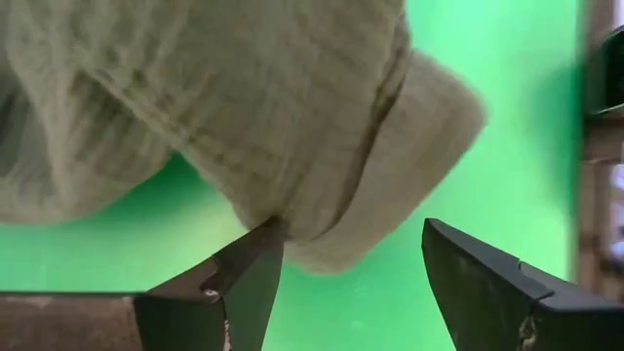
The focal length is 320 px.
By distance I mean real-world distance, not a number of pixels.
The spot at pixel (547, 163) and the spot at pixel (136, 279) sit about 224 mm from each other.
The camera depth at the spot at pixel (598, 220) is 165 mm.
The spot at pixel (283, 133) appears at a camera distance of 97 mm.
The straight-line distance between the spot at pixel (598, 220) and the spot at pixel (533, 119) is 62 mm.
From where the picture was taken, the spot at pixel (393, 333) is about 155 mm away.
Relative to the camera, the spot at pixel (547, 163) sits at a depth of 170 mm.
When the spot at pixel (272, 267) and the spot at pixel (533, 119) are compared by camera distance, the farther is the spot at pixel (533, 119).
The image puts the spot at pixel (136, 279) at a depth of 156 mm.
